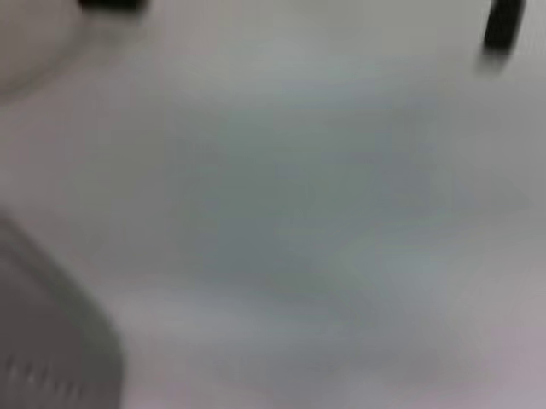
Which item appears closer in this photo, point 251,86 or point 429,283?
point 429,283

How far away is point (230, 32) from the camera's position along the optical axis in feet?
0.927

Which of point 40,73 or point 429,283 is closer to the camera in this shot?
point 429,283

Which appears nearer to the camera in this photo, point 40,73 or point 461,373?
point 461,373

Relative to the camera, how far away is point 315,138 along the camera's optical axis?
0.845 feet

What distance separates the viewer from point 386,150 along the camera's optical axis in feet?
0.829

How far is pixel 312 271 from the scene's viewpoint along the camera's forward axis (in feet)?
0.772

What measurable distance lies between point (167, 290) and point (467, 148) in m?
0.156

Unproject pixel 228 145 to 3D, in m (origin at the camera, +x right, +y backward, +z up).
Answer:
(-0.020, -0.260, 0.031)

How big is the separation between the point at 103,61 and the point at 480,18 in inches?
7.90

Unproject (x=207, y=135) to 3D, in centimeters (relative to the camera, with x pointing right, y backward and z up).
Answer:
(-3.0, -26.3, 3.6)

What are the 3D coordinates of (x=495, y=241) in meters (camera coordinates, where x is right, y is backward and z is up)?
(0.102, -0.234, -0.015)

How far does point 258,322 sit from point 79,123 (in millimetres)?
139

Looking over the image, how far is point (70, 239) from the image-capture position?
24.9cm

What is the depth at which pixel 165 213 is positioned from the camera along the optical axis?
0.821 ft

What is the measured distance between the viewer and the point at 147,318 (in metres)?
0.233

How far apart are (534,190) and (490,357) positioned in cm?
8.0

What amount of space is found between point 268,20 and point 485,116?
123 mm

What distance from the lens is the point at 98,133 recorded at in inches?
10.56

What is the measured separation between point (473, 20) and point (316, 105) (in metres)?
0.095

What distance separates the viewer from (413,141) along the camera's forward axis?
0.831ft
